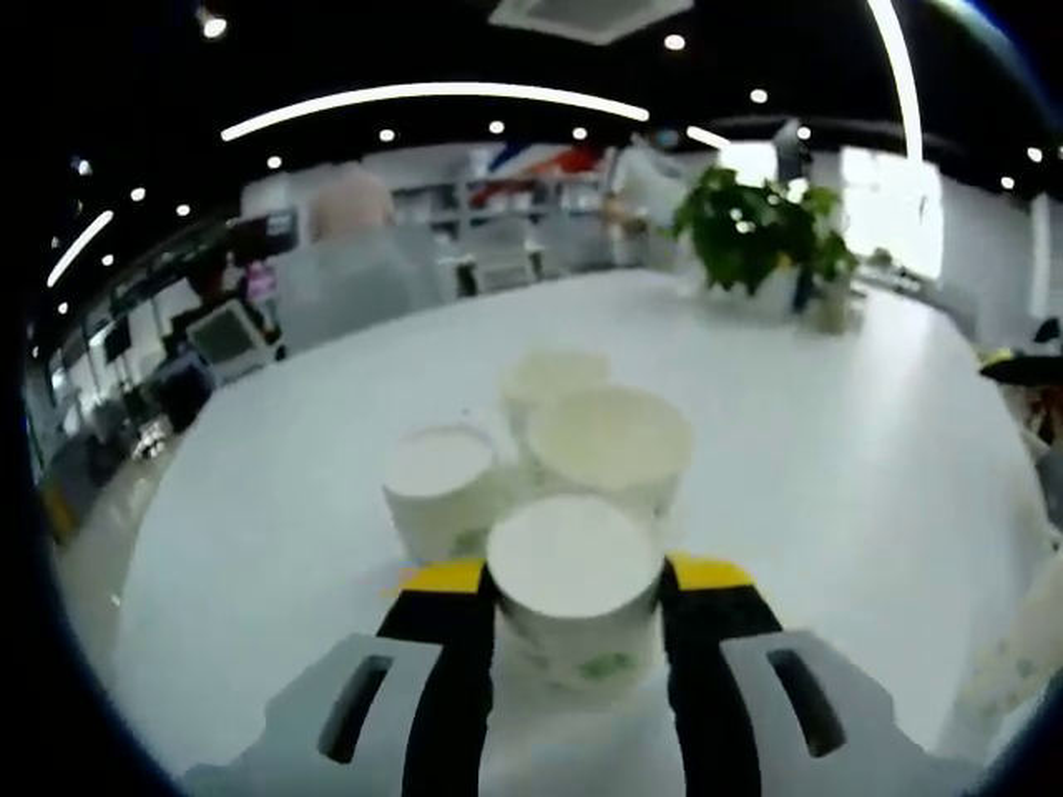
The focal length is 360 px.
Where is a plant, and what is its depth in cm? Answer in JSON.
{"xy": [751, 231], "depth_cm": 48.5}
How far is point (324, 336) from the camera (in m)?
0.704
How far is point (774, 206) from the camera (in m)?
0.447
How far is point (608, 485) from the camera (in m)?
0.127
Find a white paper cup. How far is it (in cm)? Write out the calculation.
Location: (615, 440)
Edges: (529, 421), (686, 464)
Span in the image = √((686 - 529)² + (464 - 421)²) = 163 px
Real span ≈ 7.3 cm
Depth = focal length · real span / span in the image = 360 · 7.3 / 163 = 16.1 cm
